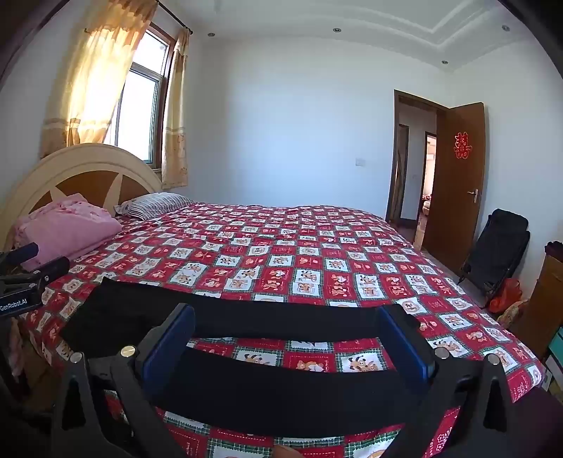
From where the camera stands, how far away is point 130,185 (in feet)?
4.427

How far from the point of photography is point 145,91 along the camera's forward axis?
136.7 centimetres

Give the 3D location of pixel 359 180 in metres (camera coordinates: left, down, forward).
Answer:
(-0.911, -0.744, 2.398)

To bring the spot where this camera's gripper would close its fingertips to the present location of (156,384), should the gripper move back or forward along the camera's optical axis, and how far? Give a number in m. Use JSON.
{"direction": "back", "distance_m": 0.067}

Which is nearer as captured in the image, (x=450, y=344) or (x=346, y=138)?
(x=450, y=344)

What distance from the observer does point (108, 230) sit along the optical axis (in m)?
0.803

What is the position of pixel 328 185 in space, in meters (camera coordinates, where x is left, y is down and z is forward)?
(-0.531, -0.676, 2.452)

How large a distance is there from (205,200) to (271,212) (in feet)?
4.714

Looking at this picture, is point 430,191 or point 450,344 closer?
point 450,344

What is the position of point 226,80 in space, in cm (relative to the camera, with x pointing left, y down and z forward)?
(69.6, -196.2, 202.1)

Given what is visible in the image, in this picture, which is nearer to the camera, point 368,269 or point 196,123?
point 368,269

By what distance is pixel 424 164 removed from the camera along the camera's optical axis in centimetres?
356.6

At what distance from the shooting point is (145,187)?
1541 millimetres

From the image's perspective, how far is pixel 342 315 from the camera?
1.578 feet

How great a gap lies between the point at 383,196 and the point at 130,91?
2.954m

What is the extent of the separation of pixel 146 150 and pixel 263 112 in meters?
1.367

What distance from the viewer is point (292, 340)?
0.404m

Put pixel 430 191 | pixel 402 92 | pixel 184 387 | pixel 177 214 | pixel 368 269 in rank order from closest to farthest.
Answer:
pixel 184 387
pixel 368 269
pixel 177 214
pixel 402 92
pixel 430 191

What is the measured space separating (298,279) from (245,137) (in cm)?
219.2

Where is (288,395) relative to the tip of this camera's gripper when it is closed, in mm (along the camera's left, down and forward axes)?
(-6, 198, 144)

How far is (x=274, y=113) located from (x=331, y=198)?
4.026 ft

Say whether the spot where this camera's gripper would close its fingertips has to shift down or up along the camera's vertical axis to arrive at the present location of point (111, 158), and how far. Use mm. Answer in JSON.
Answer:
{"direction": "up", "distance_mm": 626}

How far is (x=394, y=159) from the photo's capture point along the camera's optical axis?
7.428 feet

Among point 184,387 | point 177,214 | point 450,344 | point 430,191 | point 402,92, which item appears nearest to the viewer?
point 184,387

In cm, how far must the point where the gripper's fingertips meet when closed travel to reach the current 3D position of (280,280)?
50.9

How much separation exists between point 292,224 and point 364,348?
35.38 inches

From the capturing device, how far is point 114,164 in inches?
44.25
